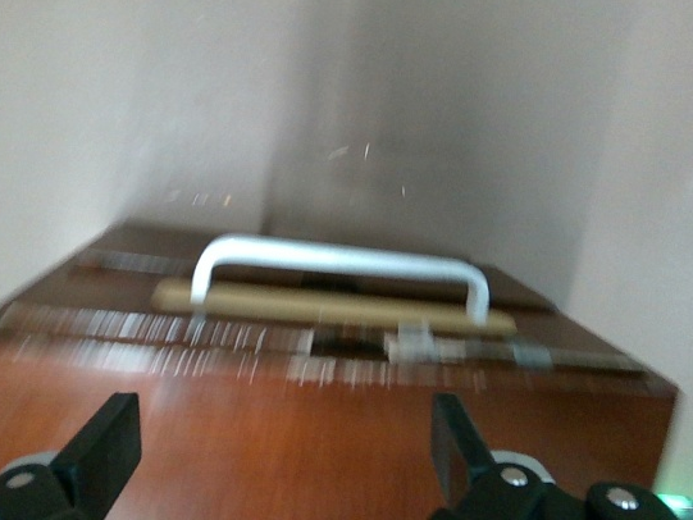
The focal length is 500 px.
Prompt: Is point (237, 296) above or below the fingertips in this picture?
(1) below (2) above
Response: (2)

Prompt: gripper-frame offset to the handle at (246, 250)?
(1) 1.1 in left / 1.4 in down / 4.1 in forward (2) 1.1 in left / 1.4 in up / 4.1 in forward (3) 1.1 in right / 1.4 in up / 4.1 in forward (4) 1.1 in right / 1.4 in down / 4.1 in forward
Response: (2)

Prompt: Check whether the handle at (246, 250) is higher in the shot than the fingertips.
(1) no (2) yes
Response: (2)

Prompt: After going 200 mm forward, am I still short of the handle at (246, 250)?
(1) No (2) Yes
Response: (1)

